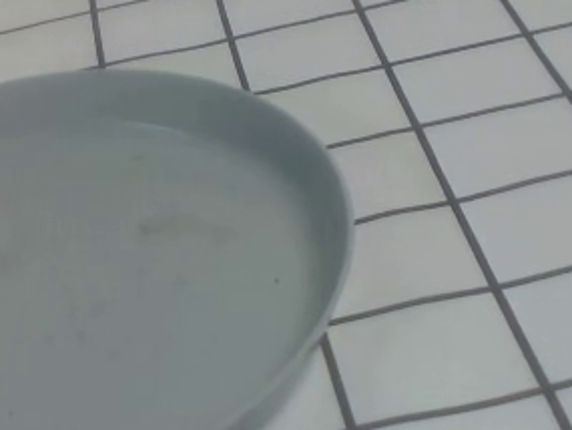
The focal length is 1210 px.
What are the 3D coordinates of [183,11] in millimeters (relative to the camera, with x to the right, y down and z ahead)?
(-40, -79, 487)

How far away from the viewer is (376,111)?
41.2 cm

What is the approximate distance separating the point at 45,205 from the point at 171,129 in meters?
0.050

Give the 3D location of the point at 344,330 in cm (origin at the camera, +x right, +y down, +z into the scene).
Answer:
(1.6, 3.1, 33.1)

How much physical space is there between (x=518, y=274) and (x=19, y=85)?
0.184m

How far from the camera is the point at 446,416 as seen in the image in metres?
0.301

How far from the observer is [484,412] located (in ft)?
0.985

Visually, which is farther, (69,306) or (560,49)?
(560,49)

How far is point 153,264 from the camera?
35.8 cm

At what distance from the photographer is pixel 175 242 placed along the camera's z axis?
364 millimetres

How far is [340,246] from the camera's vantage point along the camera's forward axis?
1.102ft

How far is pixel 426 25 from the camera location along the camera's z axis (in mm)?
452

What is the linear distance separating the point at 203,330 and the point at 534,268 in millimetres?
93

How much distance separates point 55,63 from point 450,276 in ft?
0.652

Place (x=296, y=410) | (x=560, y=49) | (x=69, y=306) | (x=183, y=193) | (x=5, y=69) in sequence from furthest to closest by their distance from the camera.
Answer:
(x=5, y=69) → (x=560, y=49) → (x=183, y=193) → (x=69, y=306) → (x=296, y=410)

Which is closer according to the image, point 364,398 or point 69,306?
point 364,398

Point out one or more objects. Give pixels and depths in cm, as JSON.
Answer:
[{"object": "grey plate", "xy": [19, 316], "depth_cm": 34.7}]

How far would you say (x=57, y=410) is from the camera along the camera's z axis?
315 millimetres
